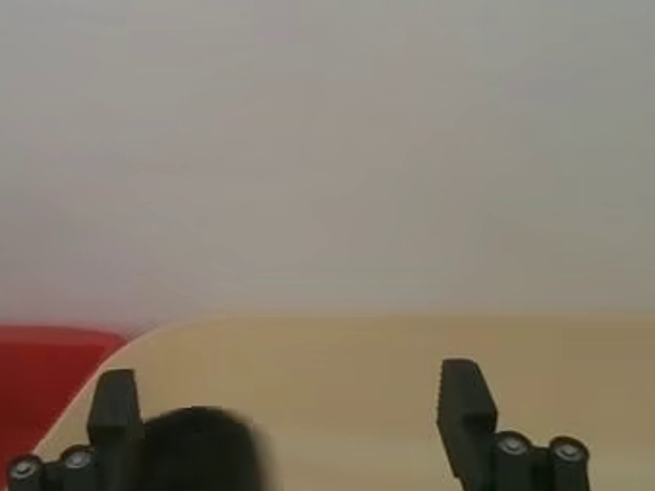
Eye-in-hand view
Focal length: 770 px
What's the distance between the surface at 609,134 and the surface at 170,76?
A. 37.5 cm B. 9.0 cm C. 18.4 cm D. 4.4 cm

C

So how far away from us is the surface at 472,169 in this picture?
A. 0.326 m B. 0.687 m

A

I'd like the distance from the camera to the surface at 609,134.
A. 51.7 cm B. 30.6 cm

B

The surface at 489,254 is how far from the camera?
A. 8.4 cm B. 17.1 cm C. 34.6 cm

C

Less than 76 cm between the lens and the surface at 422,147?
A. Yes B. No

A

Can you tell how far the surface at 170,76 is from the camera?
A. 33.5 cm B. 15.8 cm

A

